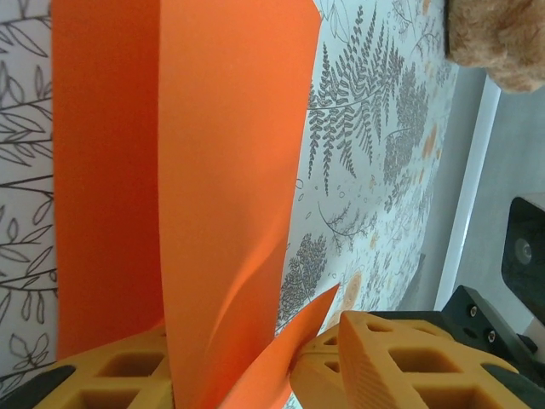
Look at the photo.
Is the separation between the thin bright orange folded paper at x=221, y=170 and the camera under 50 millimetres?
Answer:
nope
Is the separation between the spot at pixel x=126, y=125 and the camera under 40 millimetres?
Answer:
nope
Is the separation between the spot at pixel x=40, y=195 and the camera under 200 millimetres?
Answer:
yep
